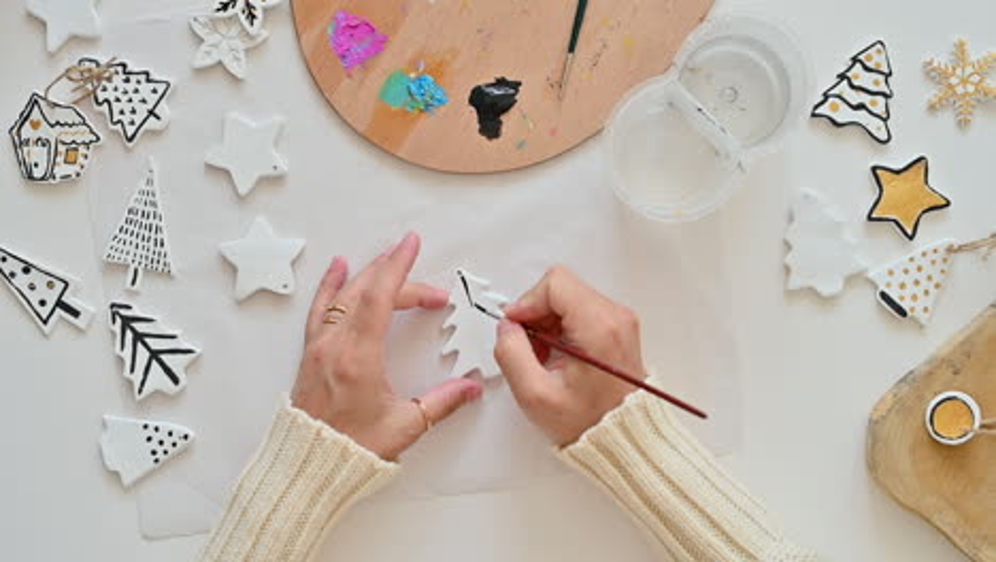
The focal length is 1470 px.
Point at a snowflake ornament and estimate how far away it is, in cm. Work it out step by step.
Position in the image: (224, 43)
Edge pixels: (190, 26), (247, 50)
Size in pixels = √((247 - 190)² + (50 - 26)²) = 62 px
Physical size ≈ 3.8 cm
Distance from the camera = focal length × physical size / size in pixels = 1470 × 3.8 / 62 = 90.1 cm
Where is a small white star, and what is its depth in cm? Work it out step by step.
Position in the image: (262, 260)
Edge pixels: (233, 265), (303, 248)
Size in pixels = √((303 - 233)² + (265 - 248)²) = 72 px
Physical size ≈ 4.4 cm
Distance from the camera = focal length × physical size / size in pixels = 1470 × 4.4 / 72 = 89.8 cm
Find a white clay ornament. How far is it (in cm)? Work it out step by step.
Position in the image: (141, 233)
Edge pixels: (135, 290), (150, 158)
Size in pixels = √((150 - 135)² + (290 - 158)²) = 133 px
Physical size ≈ 8.1 cm
Distance from the camera = focal length × physical size / size in pixels = 1470 × 8.1 / 133 = 89.5 cm
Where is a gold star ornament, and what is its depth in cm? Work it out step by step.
Position in the image: (905, 196)
Edge pixels: (892, 222), (924, 156)
Size in pixels = √((924 - 892)² + (222 - 156)²) = 73 px
Physical size ≈ 4.5 cm
Distance from the camera = focal length × physical size / size in pixels = 1470 × 4.5 / 73 = 90.6 cm
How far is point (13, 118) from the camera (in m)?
0.893
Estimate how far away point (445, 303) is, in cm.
89.8
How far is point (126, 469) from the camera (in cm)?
89.6
